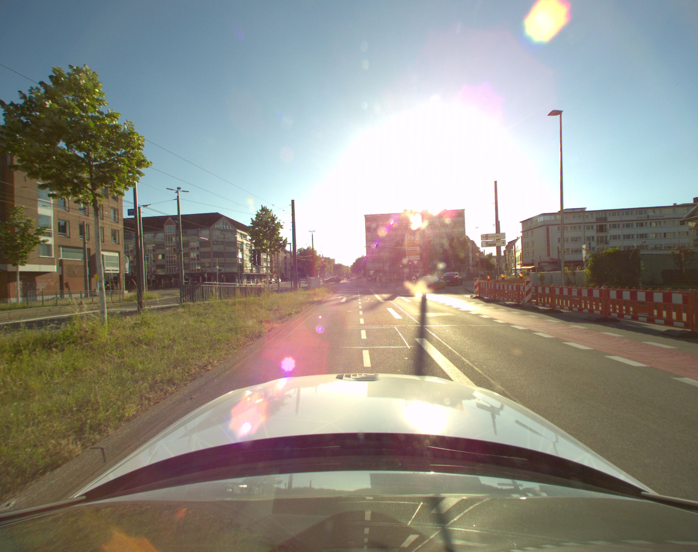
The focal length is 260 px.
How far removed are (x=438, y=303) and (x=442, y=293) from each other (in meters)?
8.47

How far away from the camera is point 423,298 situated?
17059mm

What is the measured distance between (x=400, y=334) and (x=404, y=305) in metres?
6.40

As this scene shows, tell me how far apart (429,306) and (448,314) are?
9.59 feet

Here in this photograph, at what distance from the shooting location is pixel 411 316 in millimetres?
9748

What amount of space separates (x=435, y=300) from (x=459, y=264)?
65.4 metres

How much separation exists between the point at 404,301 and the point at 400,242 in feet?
209

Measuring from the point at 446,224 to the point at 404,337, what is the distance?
76277 millimetres

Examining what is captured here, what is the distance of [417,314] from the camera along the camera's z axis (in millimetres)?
10298

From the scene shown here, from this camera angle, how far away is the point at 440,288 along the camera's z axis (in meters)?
28.6

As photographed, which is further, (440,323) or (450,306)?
(450,306)

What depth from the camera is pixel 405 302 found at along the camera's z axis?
48.5 ft

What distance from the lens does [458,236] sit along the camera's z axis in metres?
69.3

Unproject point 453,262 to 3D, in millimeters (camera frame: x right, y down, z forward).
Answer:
(27304, -3264, 71347)

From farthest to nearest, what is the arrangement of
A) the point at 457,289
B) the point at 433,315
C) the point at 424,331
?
1. the point at 457,289
2. the point at 433,315
3. the point at 424,331

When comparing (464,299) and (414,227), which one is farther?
(414,227)

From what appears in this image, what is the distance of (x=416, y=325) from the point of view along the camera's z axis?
7.83m

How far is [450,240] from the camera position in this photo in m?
70.6

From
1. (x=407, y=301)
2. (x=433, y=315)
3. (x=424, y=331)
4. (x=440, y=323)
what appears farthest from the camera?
(x=407, y=301)

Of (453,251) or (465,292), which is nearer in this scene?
(465,292)

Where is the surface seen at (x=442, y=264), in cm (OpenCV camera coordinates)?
(2572, -302, 7625)

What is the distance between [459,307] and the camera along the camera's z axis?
1217 centimetres

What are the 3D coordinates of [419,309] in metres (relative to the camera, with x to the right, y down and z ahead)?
(2.92, 1.54, 11.63)
